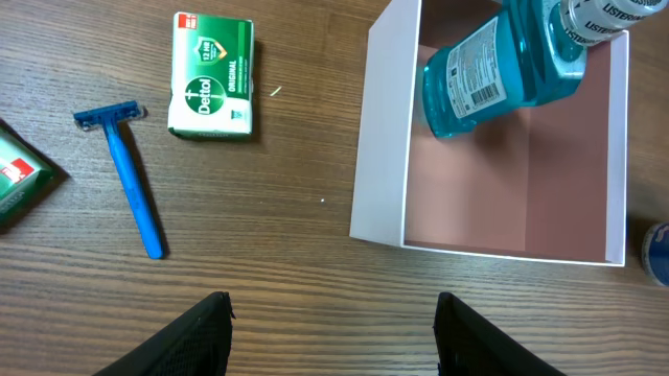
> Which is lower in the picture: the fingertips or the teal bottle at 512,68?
the fingertips
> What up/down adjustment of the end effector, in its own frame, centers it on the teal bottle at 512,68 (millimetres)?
46 up
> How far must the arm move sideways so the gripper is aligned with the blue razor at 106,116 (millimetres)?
158 to the left
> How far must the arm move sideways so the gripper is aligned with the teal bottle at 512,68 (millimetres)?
117 to the right
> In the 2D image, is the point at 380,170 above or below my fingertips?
above
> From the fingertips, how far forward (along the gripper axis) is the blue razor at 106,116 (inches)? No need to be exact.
6
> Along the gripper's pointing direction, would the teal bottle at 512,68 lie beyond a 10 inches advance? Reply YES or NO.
NO
